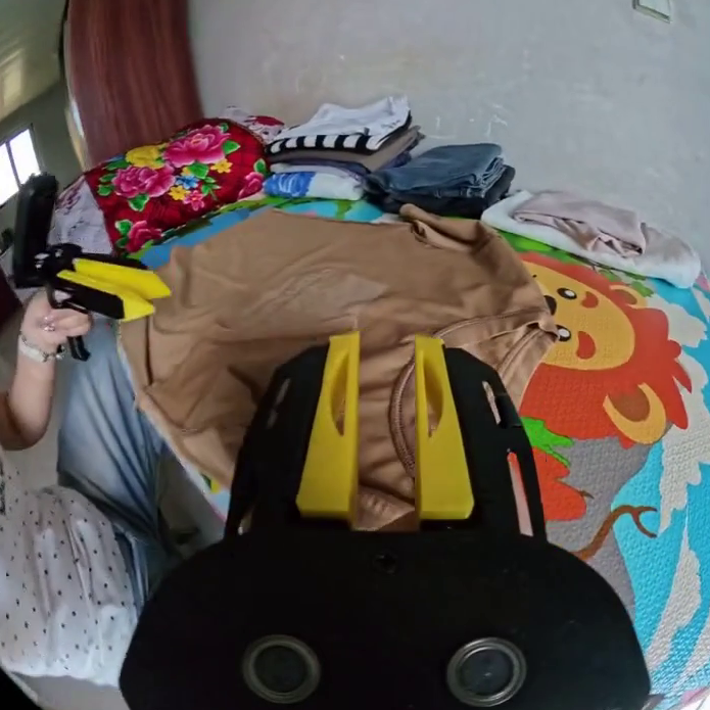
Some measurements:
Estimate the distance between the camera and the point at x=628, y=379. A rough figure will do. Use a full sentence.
The picture puts the point at x=628, y=379 at a depth of 238 millimetres.
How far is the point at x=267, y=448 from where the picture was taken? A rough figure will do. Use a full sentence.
Relative to the camera, the point at x=267, y=448 sits at a depth of 75 millimetres.
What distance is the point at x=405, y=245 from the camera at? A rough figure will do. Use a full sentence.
Seen from the camera, the point at x=405, y=245 lies at a depth of 520 millimetres.
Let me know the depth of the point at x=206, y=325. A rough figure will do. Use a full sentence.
Seen from the camera, the point at x=206, y=325 lies at a depth of 428 millimetres.
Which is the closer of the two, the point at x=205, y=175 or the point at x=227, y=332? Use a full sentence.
In this photo, of the point at x=205, y=175 and the point at x=227, y=332, the one closer to the camera is the point at x=227, y=332.
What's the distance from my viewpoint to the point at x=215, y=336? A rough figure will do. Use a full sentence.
Seen from the camera, the point at x=215, y=336 lies at a depth of 404 millimetres.
